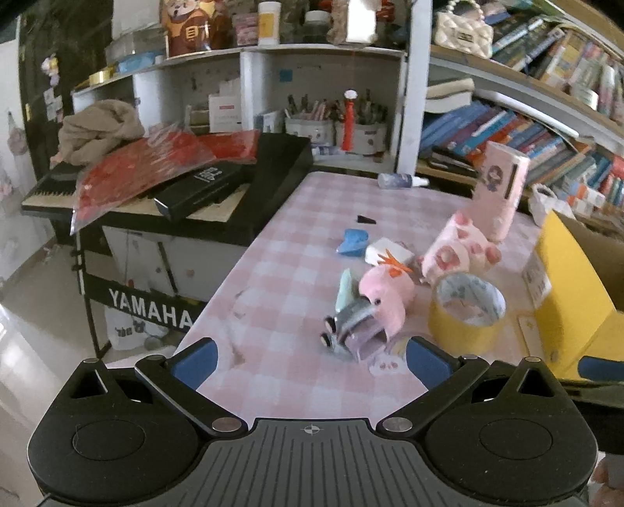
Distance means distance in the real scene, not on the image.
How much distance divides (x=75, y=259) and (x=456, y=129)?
136.5 cm

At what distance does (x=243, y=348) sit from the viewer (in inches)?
10.83

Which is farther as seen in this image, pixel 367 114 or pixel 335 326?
pixel 367 114

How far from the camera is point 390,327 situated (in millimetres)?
274

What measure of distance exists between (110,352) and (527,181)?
171.6 centimetres

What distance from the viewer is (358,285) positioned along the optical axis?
31.5 centimetres

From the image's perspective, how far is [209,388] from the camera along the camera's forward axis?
0.24 meters

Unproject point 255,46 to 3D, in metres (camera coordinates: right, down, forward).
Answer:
(-0.148, -0.564, 0.569)

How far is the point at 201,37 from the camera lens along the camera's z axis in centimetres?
55.5

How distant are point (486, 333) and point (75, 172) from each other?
101.6cm

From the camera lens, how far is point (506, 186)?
1.286 feet

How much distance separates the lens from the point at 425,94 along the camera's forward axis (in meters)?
0.51

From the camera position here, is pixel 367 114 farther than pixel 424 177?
Yes

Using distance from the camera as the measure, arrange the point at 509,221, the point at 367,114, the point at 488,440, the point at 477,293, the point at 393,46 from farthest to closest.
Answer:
the point at 367,114, the point at 393,46, the point at 509,221, the point at 477,293, the point at 488,440

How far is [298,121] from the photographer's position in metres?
0.77

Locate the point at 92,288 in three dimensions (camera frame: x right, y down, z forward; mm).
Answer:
(-876, 75, 907)

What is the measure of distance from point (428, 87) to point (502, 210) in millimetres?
345

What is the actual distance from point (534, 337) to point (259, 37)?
83.5 cm

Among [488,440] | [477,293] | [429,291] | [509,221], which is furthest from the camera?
[509,221]

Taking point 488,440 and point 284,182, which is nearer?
point 488,440

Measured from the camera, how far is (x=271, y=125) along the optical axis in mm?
775

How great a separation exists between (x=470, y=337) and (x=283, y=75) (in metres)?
0.93

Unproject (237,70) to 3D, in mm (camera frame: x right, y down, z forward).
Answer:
(-262, -684, 807)
